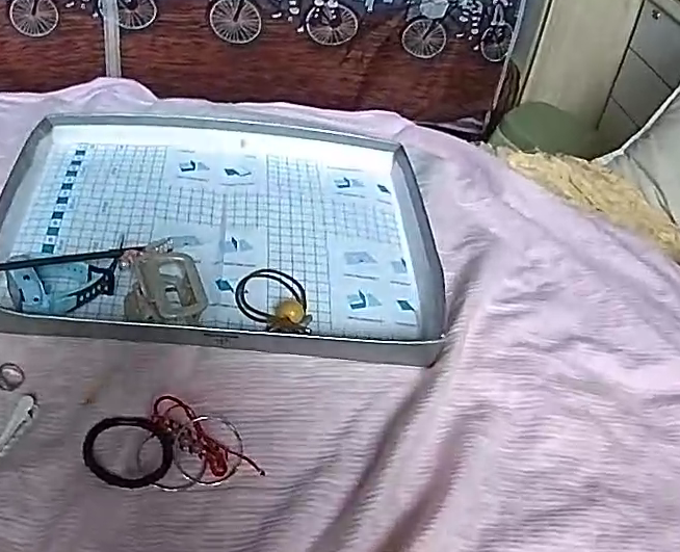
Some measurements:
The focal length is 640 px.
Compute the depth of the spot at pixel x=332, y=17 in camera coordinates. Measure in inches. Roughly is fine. It's roughly 44 inches from the lens.
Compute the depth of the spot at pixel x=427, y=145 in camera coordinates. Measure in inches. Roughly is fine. It's roughly 28 inches from the lens.
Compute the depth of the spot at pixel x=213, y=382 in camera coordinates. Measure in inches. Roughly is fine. It's roughly 17 inches from the lens.
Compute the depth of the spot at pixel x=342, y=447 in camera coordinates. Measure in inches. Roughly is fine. It's roughly 17 inches from the lens.
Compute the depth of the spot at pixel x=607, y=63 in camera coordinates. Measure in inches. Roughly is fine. It's roughly 51 inches from the lens.
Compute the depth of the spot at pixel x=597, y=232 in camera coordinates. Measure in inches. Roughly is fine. It's roughly 25 inches from the lens.
